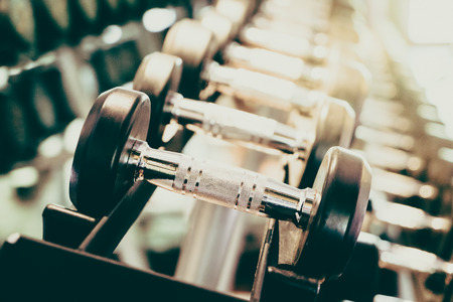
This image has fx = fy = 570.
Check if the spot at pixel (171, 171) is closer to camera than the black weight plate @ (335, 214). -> no
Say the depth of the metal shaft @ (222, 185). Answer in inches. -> 20.2 inches
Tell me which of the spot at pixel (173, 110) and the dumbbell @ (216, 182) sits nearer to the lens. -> the dumbbell @ (216, 182)
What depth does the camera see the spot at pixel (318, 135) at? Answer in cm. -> 63.2 centimetres
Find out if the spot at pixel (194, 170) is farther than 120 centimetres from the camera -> no
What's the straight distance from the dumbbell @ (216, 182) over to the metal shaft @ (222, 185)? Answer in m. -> 0.006 metres
